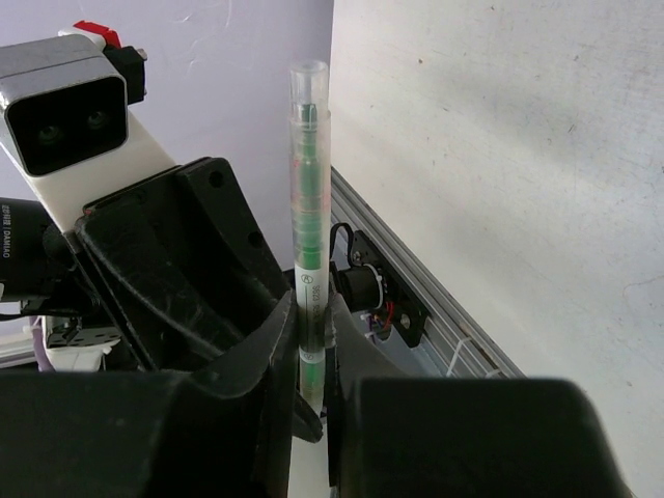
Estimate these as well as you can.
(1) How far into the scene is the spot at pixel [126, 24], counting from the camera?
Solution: 56 cm
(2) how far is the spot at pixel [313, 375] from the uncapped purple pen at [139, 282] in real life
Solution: can't see any uncapped purple pen
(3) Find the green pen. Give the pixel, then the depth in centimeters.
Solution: [309, 208], 12 cm
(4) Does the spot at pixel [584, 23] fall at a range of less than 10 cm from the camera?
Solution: no
